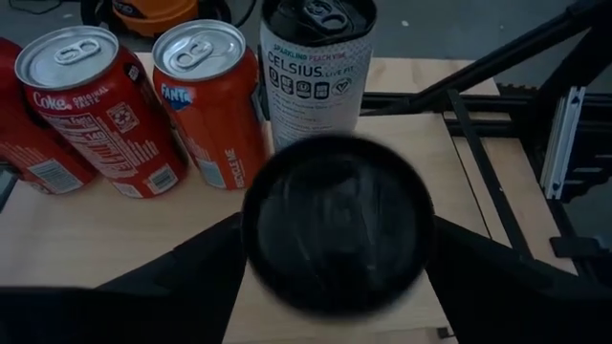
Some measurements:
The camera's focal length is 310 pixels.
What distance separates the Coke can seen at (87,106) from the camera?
about 0.172 meters

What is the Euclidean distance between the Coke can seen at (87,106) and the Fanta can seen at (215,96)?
about 0.071 meters

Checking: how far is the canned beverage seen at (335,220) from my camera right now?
about 0.089 meters

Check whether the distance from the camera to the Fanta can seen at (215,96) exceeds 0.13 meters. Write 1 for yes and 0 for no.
1

